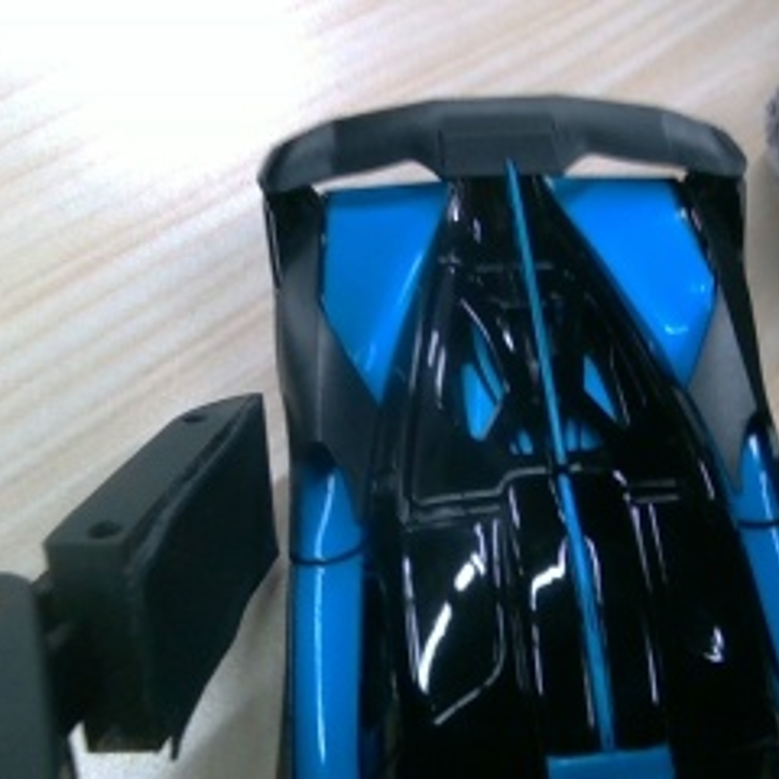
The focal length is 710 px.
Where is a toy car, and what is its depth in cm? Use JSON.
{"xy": [559, 624], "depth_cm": 6.7}
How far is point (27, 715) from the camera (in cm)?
4.7
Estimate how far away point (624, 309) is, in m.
0.09
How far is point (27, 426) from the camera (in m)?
0.11
